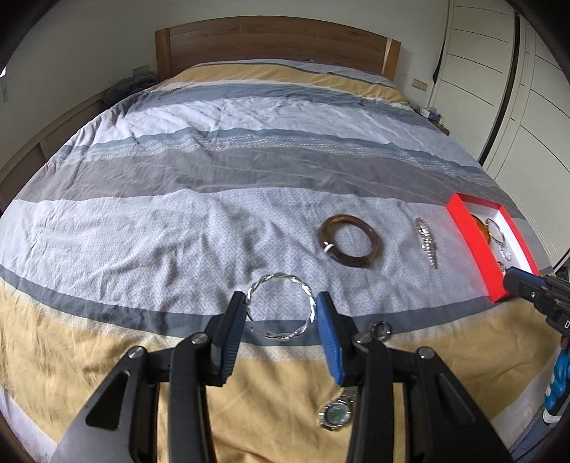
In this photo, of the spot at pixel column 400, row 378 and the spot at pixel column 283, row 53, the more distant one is the spot at pixel column 283, row 53.
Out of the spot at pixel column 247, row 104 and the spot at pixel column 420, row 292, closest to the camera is the spot at pixel column 420, row 292.
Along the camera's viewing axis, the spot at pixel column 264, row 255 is 9.0 inches out.
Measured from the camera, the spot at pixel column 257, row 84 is 33.7 inches away.
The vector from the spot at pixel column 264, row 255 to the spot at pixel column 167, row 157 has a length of 11.7 inches.
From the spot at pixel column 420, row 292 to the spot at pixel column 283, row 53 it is 65.8 inches.
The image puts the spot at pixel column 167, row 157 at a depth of 14.2 inches.
